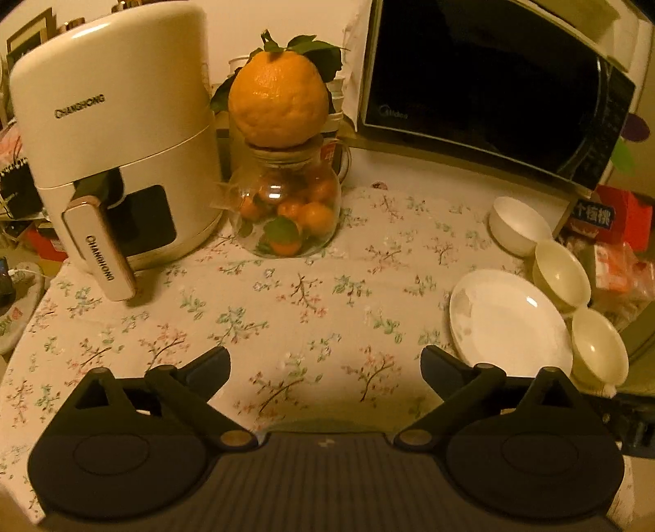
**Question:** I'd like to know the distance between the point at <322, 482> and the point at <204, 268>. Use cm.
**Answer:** ~30.8 cm

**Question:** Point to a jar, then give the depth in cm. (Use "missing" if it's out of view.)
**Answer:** <287, 209>, 33.4 cm

